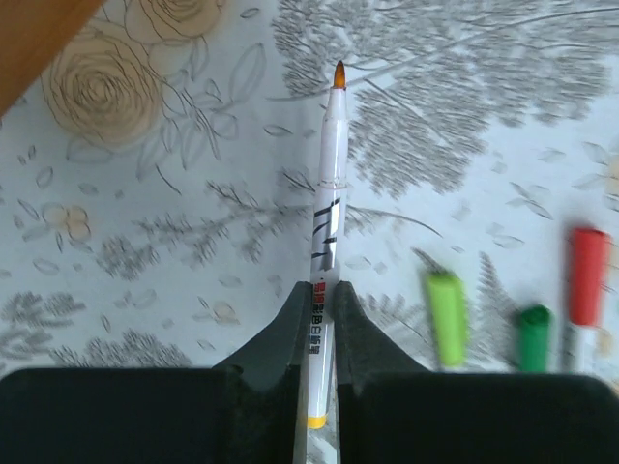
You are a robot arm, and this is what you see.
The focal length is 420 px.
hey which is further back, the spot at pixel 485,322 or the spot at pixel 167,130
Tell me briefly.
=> the spot at pixel 485,322
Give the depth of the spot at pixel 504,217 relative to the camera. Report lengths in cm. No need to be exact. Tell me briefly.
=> 16 cm from the camera.
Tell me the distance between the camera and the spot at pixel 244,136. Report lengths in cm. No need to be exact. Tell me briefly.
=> Looks like 15 cm.
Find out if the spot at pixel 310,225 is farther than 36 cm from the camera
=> Nope
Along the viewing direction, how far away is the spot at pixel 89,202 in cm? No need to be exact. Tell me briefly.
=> 16 cm from the camera.
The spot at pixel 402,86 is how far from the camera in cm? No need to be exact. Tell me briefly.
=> It's about 14 cm away.
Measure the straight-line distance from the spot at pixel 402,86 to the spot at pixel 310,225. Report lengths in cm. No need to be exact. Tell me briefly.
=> It comes to 6 cm.
